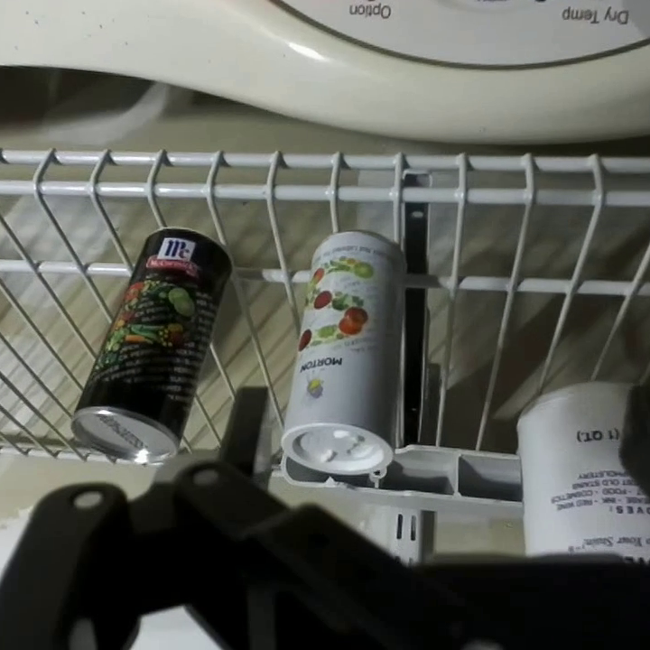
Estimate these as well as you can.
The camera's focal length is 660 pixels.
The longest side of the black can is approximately 0.098 metres.
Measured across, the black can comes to 0.038 metres.
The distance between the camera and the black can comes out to 0.249 metres.
